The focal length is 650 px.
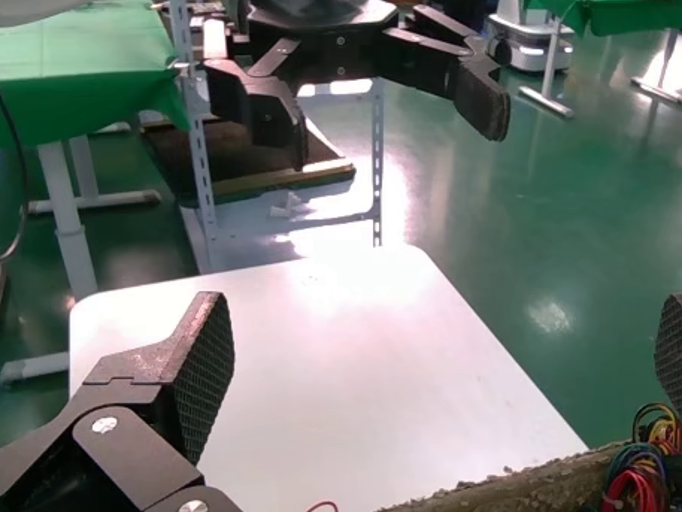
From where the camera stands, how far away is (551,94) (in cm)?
385.9

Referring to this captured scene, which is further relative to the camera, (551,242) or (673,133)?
(673,133)

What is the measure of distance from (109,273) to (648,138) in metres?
2.648

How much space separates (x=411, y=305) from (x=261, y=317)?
23.0cm

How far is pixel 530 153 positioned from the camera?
10.256 feet

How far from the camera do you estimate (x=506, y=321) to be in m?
2.003

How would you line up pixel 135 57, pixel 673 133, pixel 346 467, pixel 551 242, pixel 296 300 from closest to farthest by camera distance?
pixel 346 467 → pixel 296 300 → pixel 135 57 → pixel 551 242 → pixel 673 133

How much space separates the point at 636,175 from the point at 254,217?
6.086 feet

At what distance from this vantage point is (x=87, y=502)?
0.325 ft

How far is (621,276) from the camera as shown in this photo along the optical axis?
218.8cm

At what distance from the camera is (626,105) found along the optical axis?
3701mm

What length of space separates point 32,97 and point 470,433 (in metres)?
1.220

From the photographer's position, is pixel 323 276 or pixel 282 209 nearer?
pixel 323 276

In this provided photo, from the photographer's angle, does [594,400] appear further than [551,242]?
No

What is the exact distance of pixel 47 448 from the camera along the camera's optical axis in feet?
0.322

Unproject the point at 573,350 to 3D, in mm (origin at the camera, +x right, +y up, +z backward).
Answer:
(695, -280, -1879)

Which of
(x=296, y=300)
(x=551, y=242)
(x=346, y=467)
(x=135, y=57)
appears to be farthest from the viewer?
(x=551, y=242)

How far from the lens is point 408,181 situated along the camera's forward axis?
2.878 meters

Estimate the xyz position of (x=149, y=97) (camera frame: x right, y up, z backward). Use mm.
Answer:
(-442, 369, -1574)

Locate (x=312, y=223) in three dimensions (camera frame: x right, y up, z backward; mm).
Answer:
(-84, 102, -2065)

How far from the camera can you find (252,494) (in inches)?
28.64

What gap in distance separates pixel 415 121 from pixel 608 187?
1.134 metres

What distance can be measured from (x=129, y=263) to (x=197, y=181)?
0.745 m
